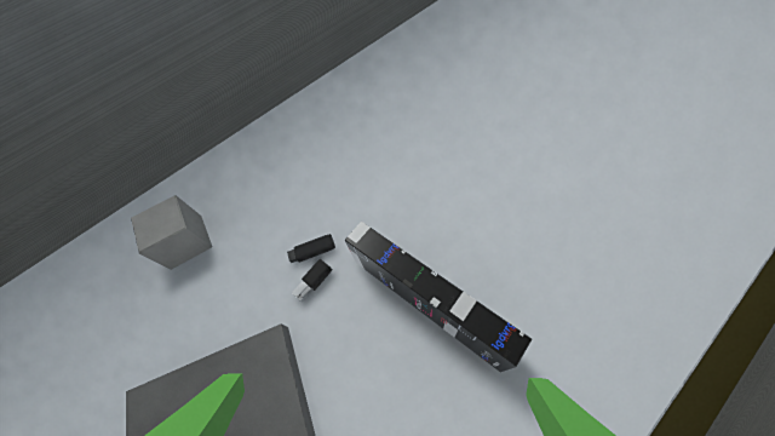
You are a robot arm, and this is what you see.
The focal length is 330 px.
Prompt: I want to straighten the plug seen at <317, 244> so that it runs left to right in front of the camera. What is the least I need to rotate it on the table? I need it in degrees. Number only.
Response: 20

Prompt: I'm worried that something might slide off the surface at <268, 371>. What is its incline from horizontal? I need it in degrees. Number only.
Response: 0

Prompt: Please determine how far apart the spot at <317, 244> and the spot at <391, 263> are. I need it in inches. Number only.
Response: 4

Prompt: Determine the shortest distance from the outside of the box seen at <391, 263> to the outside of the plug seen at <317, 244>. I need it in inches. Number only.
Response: 1

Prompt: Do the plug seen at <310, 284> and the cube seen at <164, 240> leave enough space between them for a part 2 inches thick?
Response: Yes

